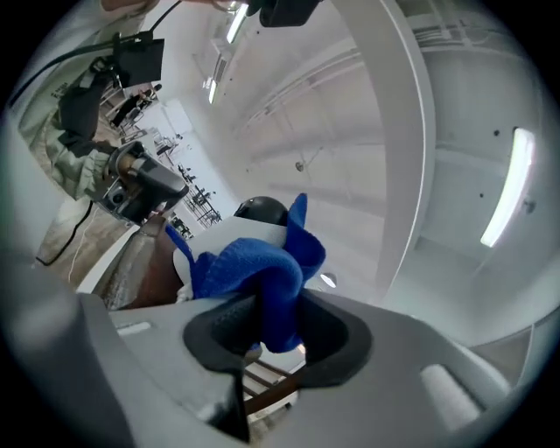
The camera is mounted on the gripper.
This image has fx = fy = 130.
distance from camera to point (x=217, y=203)? Say it as you would aloud.
Answer: twenty-three feet
What is the distance between the camera and point (x=227, y=211)? Say it as you would aloud.
Answer: twenty-four feet
Depth-wise, which is further back, point (x=367, y=220) or point (x=182, y=150)?
Answer: point (x=182, y=150)
Find the depth of point (x=227, y=139). Say it as you would aloud.
Answer: sixteen feet
What depth does the camera see point (x=303, y=111) at? Say it as you would aloud.
Answer: seven feet
